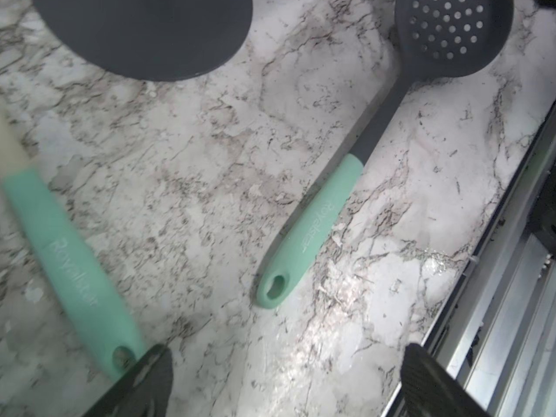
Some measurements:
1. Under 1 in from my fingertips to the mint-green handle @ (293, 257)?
No
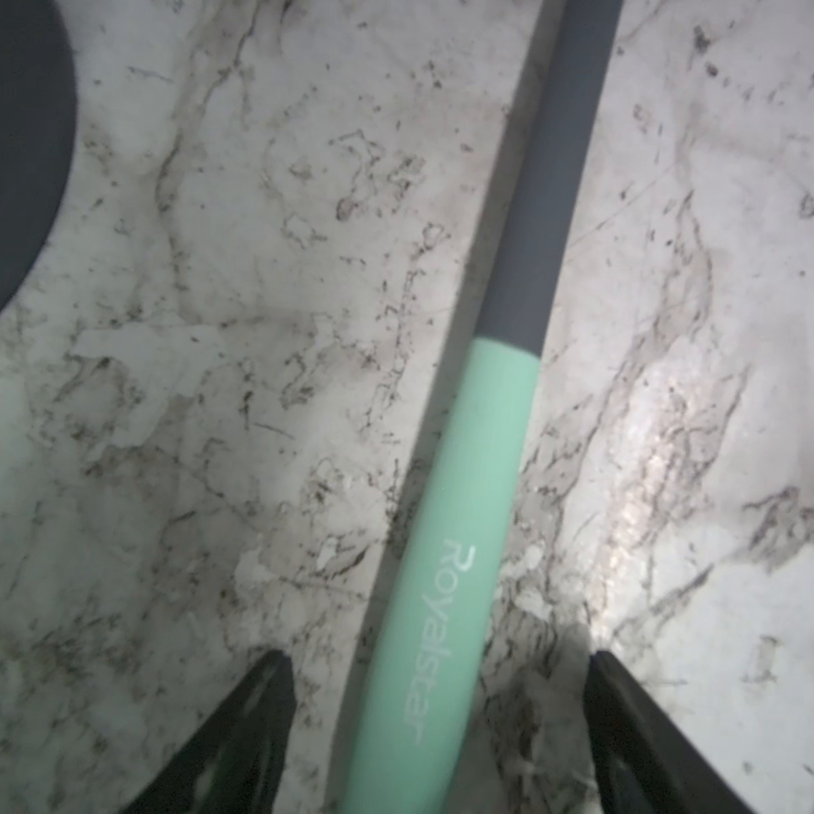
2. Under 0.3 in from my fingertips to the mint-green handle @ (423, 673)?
No
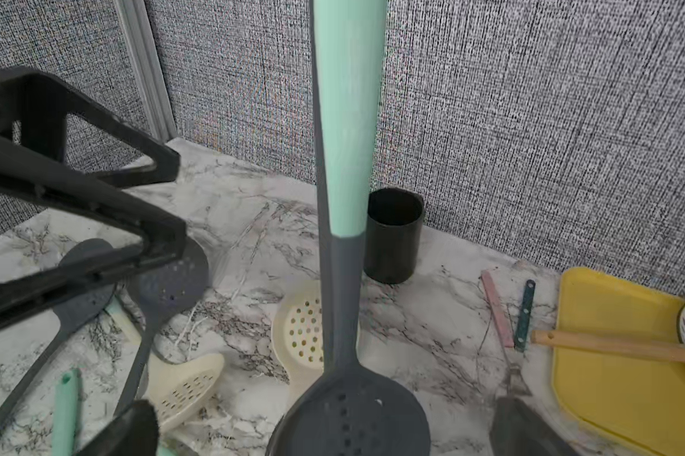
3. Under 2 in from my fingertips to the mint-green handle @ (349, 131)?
No
